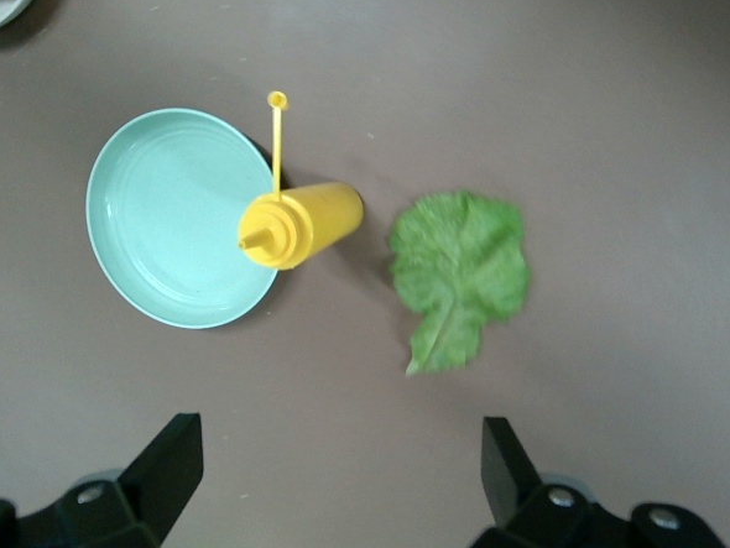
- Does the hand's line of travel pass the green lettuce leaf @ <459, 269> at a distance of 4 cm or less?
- no
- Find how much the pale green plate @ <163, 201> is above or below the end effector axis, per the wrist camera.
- 7.5 cm up
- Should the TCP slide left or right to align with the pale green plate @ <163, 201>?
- left
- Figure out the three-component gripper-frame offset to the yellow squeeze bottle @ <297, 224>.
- 3.5 cm left, 6.3 cm up and 12.3 cm forward
